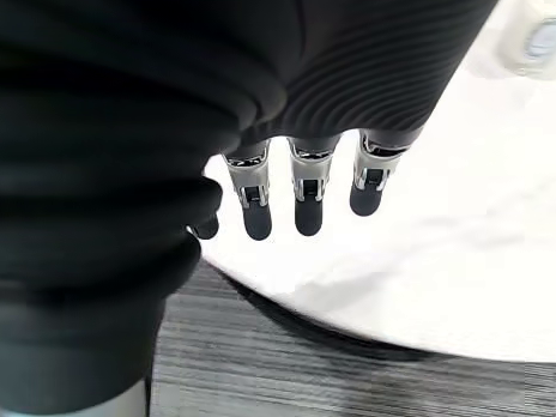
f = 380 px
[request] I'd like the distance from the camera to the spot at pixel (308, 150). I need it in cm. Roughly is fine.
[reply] 13 cm
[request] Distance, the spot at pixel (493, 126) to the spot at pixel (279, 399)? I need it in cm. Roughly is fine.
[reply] 53 cm
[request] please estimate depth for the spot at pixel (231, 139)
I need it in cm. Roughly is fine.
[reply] 7 cm
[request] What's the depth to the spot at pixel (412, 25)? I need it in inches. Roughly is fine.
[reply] 3 in
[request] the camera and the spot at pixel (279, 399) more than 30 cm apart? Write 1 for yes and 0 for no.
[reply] 1
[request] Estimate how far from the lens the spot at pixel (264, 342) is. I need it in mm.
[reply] 667 mm
